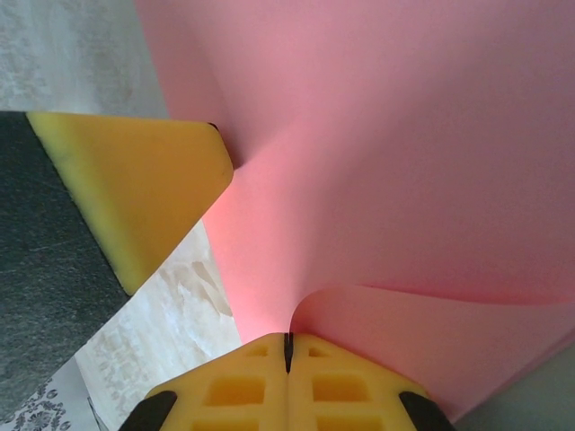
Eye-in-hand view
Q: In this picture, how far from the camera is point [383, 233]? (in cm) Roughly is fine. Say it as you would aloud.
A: seven centimetres
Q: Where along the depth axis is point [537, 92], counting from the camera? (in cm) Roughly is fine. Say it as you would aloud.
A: four centimetres
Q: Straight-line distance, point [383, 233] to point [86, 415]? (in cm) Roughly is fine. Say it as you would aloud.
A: seventy centimetres
